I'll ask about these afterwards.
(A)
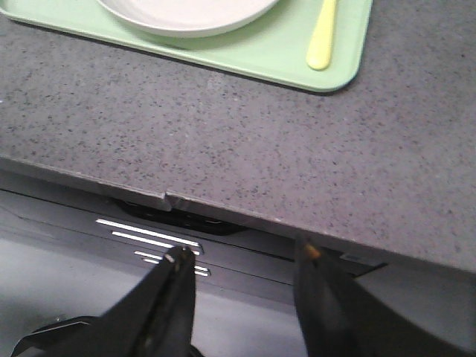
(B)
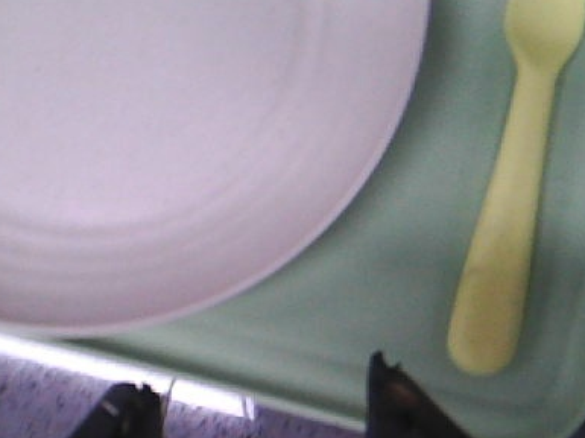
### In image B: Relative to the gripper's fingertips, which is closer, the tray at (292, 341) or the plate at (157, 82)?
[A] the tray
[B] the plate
A

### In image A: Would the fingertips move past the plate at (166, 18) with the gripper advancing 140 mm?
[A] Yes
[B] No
B

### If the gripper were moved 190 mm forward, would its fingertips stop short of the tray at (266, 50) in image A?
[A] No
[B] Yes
B

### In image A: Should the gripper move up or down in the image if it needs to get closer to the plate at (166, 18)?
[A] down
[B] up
B

